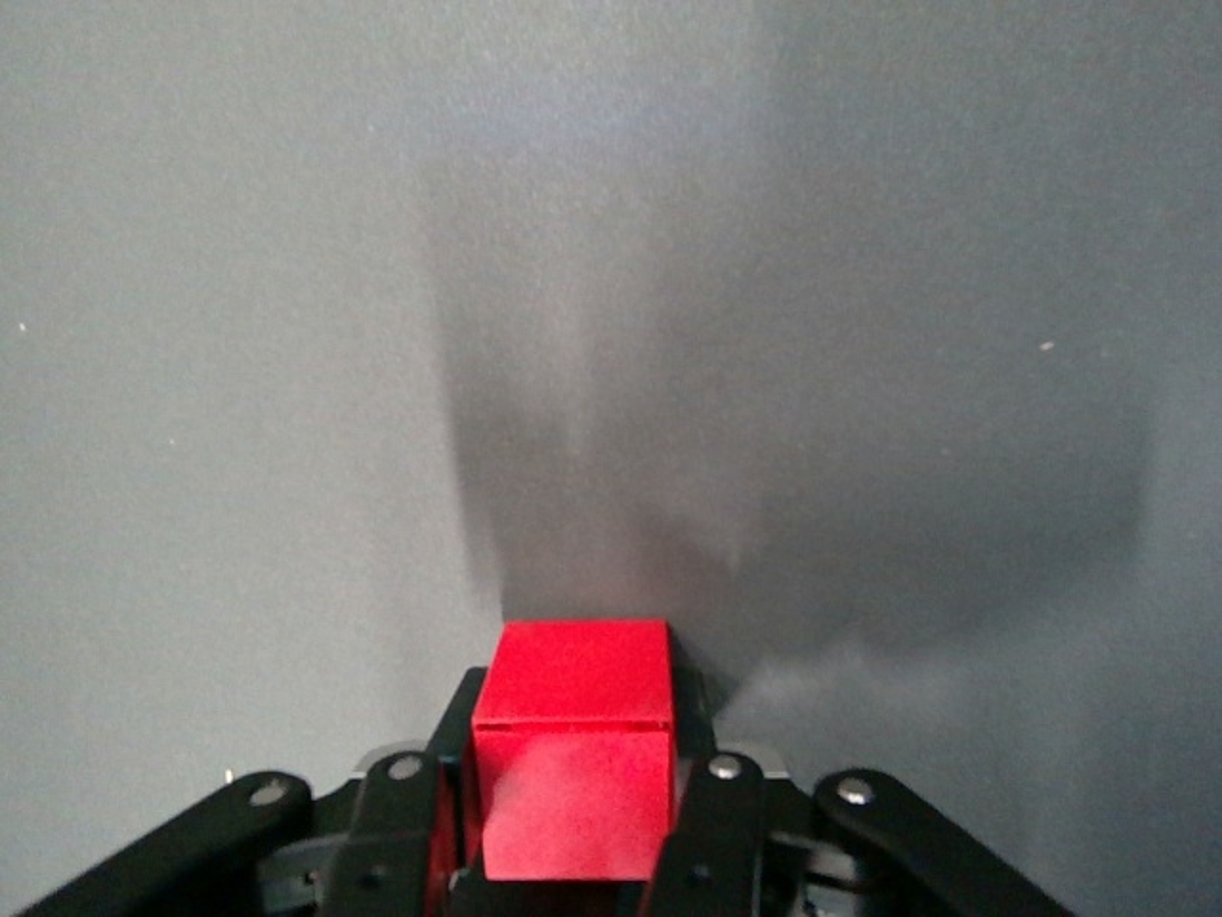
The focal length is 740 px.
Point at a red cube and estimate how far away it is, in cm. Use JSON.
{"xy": [575, 711], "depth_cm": 12.6}
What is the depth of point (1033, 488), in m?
0.142
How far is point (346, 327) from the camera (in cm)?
15.8
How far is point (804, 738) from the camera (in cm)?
16.2
